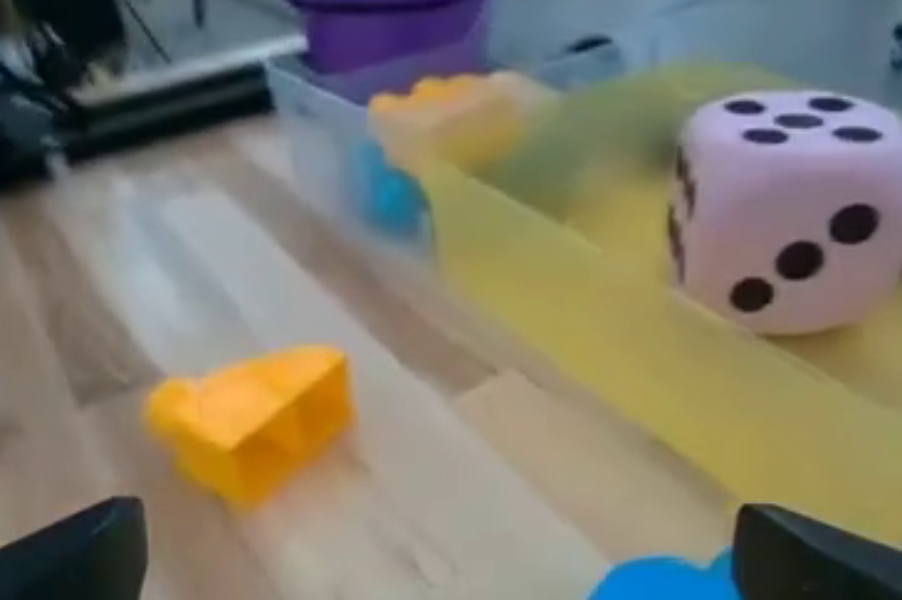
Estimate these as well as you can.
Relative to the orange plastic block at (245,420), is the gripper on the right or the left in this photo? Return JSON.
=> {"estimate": "right"}
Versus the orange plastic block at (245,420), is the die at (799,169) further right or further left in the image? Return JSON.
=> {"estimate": "right"}
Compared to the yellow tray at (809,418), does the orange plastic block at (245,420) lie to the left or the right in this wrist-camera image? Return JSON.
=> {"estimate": "left"}
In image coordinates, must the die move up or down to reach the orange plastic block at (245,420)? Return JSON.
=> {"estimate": "down"}
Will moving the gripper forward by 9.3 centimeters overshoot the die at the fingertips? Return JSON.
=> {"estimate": false}
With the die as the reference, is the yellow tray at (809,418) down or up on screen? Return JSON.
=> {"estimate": "down"}
